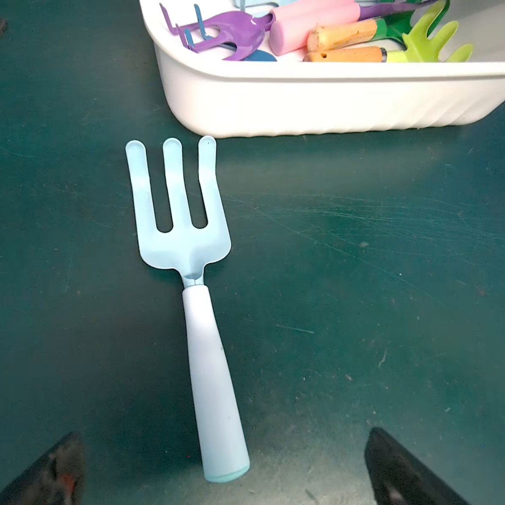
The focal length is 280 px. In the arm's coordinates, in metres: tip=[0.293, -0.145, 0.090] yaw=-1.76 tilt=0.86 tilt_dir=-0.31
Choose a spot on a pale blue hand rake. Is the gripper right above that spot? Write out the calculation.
Pale blue hand rake: pixel (203, 350)
Spot straight below the gripper: (210, 413)
Error right in the picture ≈ -0.004 m
Error up in the picture ≈ 0.031 m
Picture right, in the arm's axes = (cos(yaw), sin(yaw)) = (cos(-1.76), sin(-1.76)) = (-0.188, -0.982)
Picture up, in the arm's axes = (-sin(yaw), cos(yaw)) = (0.982, -0.188)
Move = error right × picture right + error up × picture up = -0.004 × (-0.188, -0.982) + 0.031 × (0.982, -0.188) = (0.031, -0.002) m
New position = tip + move = (0.293, -0.145) + (0.031, -0.002) = (0.324, -0.147) m
Distance to move = √(0.031² + (-0.002)²) = 0.031 m
Lined up (within 0.02 m)? 0.031 ≥ 0.02, so no
